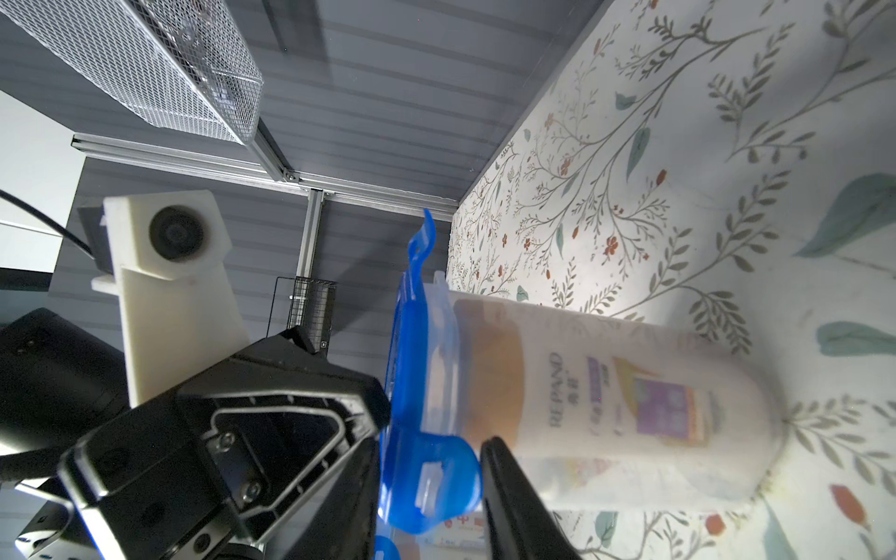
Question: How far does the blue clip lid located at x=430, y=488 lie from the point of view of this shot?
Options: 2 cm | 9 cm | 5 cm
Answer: 9 cm

